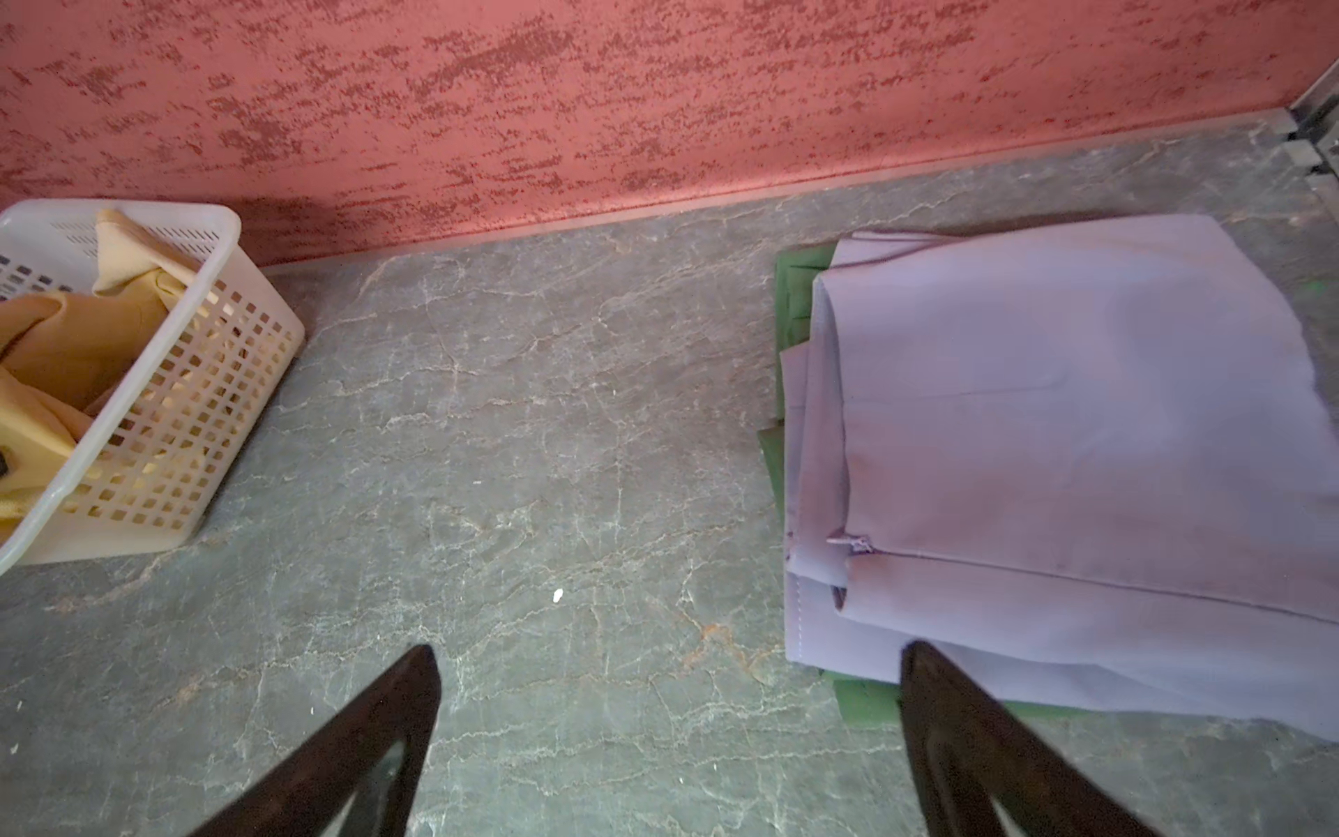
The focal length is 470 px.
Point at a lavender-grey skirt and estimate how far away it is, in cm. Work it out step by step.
Position in the image: (1049, 404)
Edge pixels: (1059, 224), (1059, 706)
Size in pixels = 706 - 224 = 482 px
Physical size ≈ 20.9 cm
Distance = focal length × physical size / size in pixels = 470 × 20.9 / 482 = 20.4 cm
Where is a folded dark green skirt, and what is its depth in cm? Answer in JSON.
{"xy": [795, 289], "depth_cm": 30.3}
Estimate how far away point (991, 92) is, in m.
0.323
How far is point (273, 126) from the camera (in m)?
0.371
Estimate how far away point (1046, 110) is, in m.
0.334
